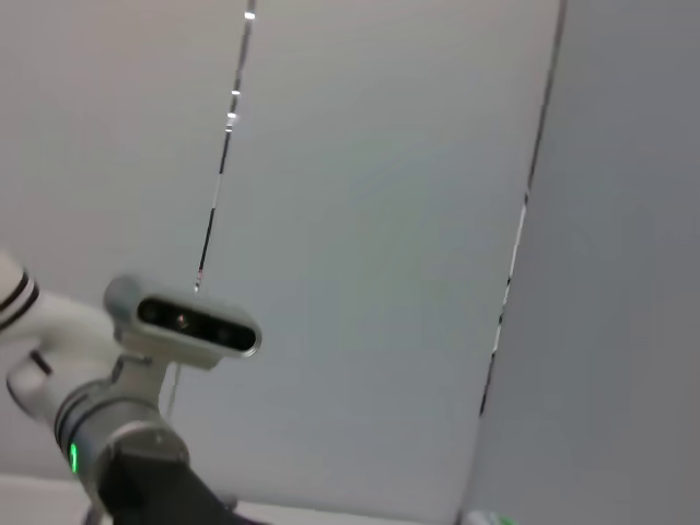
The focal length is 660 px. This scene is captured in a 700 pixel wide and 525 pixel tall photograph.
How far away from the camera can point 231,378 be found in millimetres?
815

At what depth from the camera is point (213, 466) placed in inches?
32.17

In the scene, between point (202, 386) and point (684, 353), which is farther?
point (202, 386)

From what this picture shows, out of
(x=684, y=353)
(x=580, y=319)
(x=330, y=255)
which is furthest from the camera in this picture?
(x=330, y=255)

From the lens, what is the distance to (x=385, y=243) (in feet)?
2.785

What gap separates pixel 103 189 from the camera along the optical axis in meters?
0.762

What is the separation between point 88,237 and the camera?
76.2cm

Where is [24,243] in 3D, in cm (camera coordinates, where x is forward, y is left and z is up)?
(74.7, 37.2, 2.4)

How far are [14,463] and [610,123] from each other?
776 mm

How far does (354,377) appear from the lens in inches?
33.52

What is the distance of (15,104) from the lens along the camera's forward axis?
0.733 metres

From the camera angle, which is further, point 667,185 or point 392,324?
point 392,324

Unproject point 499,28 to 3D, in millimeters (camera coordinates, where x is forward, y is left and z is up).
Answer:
(866, -184, 305)

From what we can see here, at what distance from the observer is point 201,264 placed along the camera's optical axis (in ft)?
2.609

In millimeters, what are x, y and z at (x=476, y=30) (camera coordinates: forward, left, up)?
(858, -153, 302)

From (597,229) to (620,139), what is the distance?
0.099 metres

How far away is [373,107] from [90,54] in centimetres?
33.2

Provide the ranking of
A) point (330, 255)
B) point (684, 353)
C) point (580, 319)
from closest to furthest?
point (684, 353)
point (580, 319)
point (330, 255)

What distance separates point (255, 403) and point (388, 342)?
7.28 inches

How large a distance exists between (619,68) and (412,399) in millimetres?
471

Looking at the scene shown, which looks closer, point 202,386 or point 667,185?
point 667,185

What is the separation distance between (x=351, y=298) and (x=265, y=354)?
0.129m

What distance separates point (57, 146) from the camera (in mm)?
746
